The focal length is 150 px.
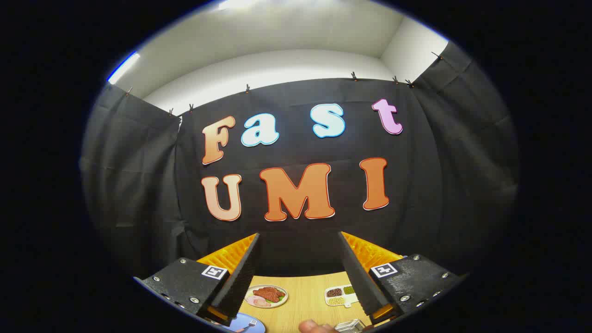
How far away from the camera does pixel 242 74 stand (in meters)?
0.55

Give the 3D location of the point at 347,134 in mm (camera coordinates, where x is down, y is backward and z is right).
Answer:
(-147, -481, 161)

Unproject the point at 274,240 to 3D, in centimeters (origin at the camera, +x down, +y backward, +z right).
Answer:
(26.7, -46.5, -8.7)

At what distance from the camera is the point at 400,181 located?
447 millimetres

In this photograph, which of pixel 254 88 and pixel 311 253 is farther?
pixel 254 88

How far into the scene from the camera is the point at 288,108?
1.675 feet

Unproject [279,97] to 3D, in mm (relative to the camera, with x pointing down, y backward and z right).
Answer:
(-339, -525, -80)

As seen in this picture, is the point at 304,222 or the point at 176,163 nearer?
the point at 304,222

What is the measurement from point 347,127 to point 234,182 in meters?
0.45

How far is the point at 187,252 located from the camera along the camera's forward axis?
0.47m

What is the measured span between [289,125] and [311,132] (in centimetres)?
8.3

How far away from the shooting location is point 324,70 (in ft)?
1.71

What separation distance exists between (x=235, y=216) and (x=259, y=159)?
9.93 inches

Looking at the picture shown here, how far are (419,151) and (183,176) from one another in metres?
1.00

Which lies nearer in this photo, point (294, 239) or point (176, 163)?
point (294, 239)

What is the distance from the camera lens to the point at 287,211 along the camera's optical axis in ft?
1.54

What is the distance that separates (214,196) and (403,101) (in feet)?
2.96

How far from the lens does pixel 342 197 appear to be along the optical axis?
1.513 feet

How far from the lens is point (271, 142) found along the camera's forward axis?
50.2cm

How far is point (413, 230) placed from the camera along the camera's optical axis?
1.360 feet

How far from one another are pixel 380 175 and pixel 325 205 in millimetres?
219
